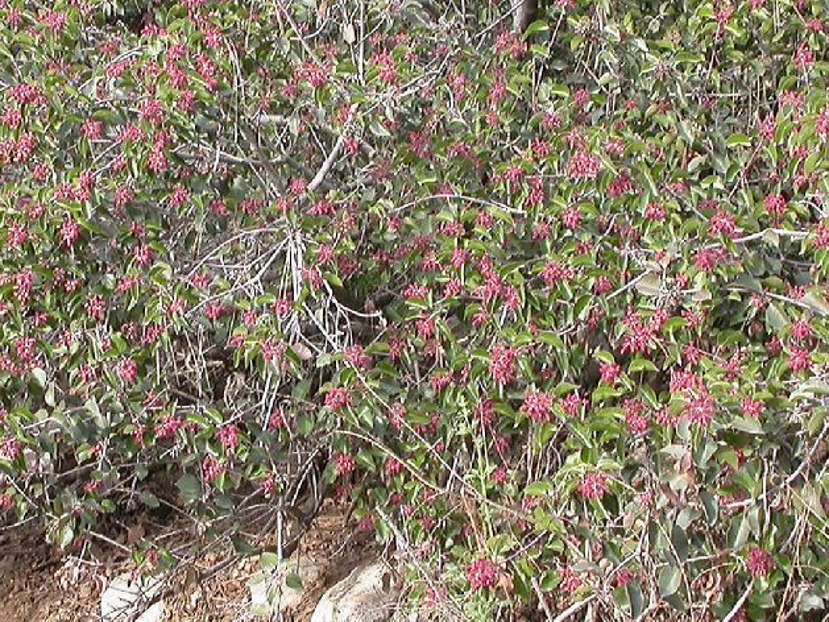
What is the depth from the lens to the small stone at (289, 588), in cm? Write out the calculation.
Edges: (248, 596), (321, 568)
Actual size across the view ≈ 27.1 cm
Size in pixels = √((321 - 248)² + (596 - 568)²) = 78 px
Focal length ≈ 1460 px
Depth = focal length × actual size / size in pixels = 1460 × 27.1 / 78 = 507.3 cm
